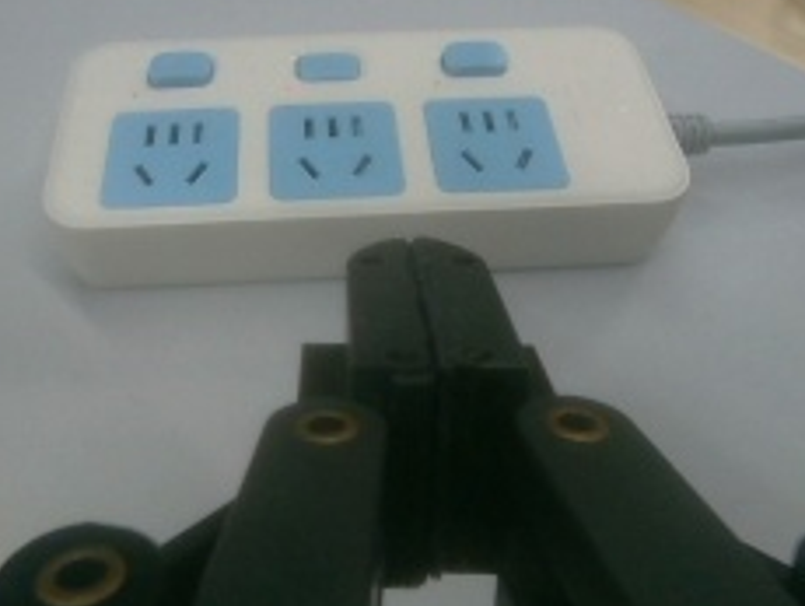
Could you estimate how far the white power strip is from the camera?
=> Maybe 19.7 centimeters.
